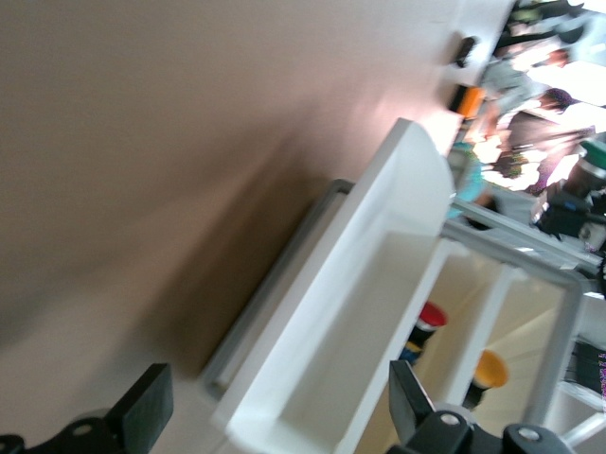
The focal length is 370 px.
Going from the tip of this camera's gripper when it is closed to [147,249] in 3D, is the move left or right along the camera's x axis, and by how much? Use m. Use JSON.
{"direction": "left", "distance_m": 0.088}

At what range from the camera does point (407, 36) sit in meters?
0.465

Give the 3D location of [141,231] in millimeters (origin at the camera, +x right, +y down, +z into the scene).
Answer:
(-97, 0, 215)

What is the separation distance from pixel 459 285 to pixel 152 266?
37.9 centimetres

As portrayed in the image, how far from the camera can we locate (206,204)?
0.847 ft

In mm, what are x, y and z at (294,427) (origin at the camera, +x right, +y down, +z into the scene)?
(-11, 184, 343)

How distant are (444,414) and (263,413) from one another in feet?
0.713

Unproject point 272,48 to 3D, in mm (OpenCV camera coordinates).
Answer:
(-23, -122, 244)

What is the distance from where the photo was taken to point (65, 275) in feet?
0.598

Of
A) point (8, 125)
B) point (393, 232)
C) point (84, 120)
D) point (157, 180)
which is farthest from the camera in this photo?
point (393, 232)

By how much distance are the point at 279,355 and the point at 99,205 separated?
151mm

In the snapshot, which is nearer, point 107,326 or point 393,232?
point 107,326

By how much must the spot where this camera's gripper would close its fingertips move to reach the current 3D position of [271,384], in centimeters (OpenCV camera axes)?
(-1.5, 5.2, 10.7)

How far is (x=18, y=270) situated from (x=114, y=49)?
0.345 feet

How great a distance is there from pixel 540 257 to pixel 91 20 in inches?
16.80

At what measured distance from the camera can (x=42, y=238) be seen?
163 millimetres

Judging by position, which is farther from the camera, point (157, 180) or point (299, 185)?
point (299, 185)

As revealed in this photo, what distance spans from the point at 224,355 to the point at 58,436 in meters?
0.277

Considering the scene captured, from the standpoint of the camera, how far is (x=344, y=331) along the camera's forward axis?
1.381 feet

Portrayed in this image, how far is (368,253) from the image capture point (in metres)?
0.411

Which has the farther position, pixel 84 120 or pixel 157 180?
pixel 157 180

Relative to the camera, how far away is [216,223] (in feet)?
0.916

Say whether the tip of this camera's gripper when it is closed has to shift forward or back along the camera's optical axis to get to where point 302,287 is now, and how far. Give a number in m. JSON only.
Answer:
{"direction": "forward", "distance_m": 0.081}

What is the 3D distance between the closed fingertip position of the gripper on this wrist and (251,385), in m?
0.076

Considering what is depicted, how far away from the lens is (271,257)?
402 millimetres

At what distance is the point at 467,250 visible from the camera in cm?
40.7

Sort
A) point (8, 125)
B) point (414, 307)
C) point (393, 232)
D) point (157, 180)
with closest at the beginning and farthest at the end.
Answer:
point (8, 125) → point (157, 180) → point (414, 307) → point (393, 232)
